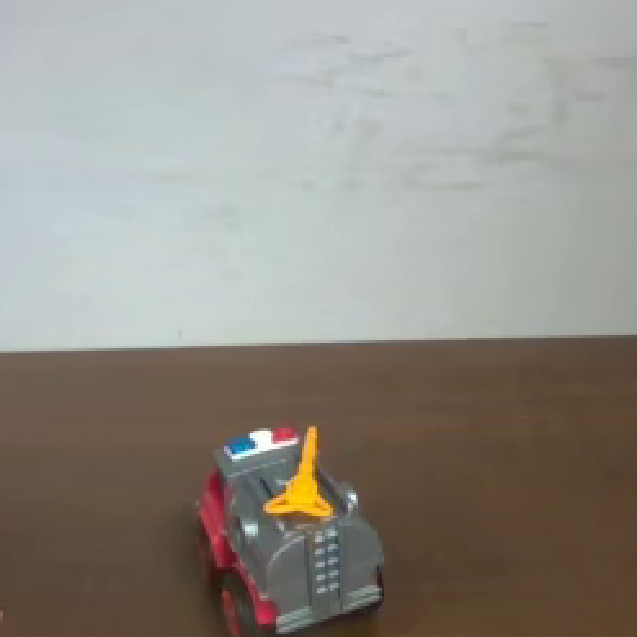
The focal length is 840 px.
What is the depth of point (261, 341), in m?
0.63
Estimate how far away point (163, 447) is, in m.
0.50
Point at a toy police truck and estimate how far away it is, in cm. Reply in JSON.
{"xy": [290, 540], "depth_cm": 31.2}
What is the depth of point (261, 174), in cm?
56.9
